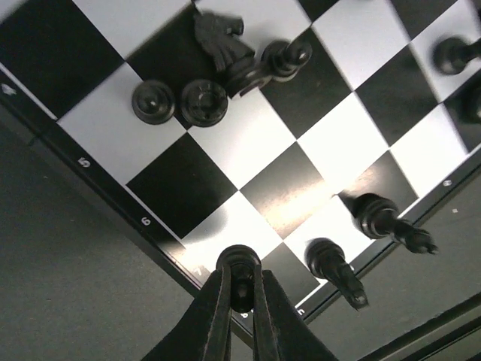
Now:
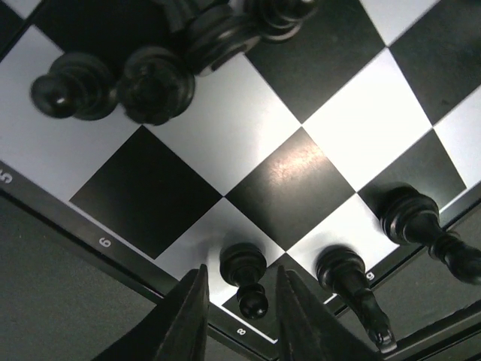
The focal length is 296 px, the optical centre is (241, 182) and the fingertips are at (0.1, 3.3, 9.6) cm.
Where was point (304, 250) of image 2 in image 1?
[297, 241]
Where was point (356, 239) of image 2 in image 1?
[338, 234]
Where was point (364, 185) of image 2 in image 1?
[342, 189]
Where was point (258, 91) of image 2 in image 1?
[267, 114]
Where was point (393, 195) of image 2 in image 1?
[364, 200]
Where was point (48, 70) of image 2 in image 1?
[133, 89]
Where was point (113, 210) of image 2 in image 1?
[156, 196]
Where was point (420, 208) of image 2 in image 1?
[383, 207]
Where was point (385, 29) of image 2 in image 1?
[352, 79]
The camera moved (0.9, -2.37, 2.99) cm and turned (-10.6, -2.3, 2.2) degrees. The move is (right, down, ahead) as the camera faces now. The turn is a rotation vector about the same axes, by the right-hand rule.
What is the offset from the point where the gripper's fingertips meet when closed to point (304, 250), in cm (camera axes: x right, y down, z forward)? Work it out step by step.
In image 1: (297, 241)
Lens distortion: small
Corrected for the turn = (297, 241) rotated by (10.6, 2.3, -2.2) degrees = (309, 183)
Shift in y = 183 - 250 = -67 px
Pixels from centre = 183 - 182 = 1 px
Depth = (focal length * move down - pixels from centre * move ahead) / shift = (296 * (-2.37) - 1 * 2.99) / (-67) = (-701.52 - 2.99) / (-67) = -704.51 / (-67) = 10.5 cm
Right of the camera = (x - centre x) * depth / focal length = (304 - 241) * 10.5 / 296 = 2.2 cm
Down from the camera = (y - centre y) * depth / focal length = (250 - 182) * 10.5 / 296 = 2.4 cm
From the fingertips = (right, down, depth) - fingertips = (2.2, 2.4, 10.5) - (0.1, 3.3, 9.6) = (2.1, -0.9, 0.9) cm
Between the fingers? maybe
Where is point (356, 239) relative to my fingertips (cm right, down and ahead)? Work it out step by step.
In image 1: (338, 234)
Lens distortion: small
Corrected for the turn = (338, 234) rotated by (10.6, 2.3, -2.2) degrees = (351, 175)
Shift in y = 175 - 239 = -64 px
Pixels from centre = 175 - 182 = -7 px
Depth = (focal length * move down - pixels from centre * move ahead) / shift = (296 * (-2.37) - (-7) * 2.99) / (-64) = (-701.52 - (-20.93)) / (-64) = -680.59 / (-64) = 10.6 cm
Right of the camera = (x - centre x) * depth / focal length = (356 - 241) * 10.6 / 296 = 4.1 cm
Down from the camera = (y - centre y) * depth / focal length = (239 - 182) * 10.6 / 296 = 2.0 cm
From the fingertips = (right, down, depth) - fingertips = (4.1, 2.0, 10.6) - (0.1, 3.3, 9.6) = (4.0, -1.3, 1.0) cm
Between the fingers? no
